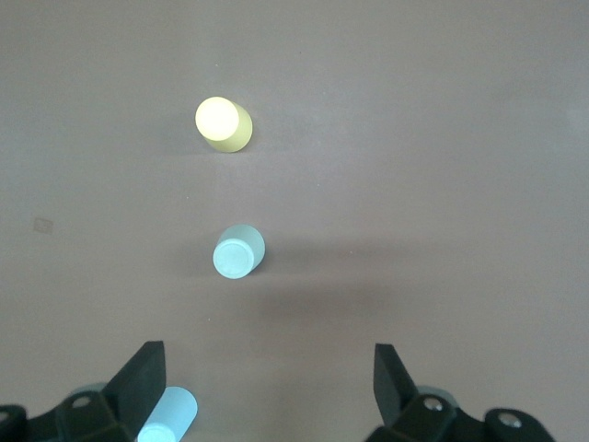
Q: Say the depth of point (65, 290).
[A] 57.6 cm [B] 92.3 cm
A: A
Q: Is point (479, 69) at less than 80 cm from the camera?
[A] Yes [B] No
A: A
Q: What's the length of the vector from point (10, 122) to point (320, 339)?
[A] 130.2 cm [B] 12.3 cm [C] 59.3 cm [D] 27.0 cm
A: C
Q: Tell me the distance from the viewpoint to point (10, 122).
[A] 54.4 cm [B] 114.6 cm
A: A
Q: What's the distance from my viewpoint to point (320, 339)?
[A] 28.4 cm [B] 58.5 cm
A: B
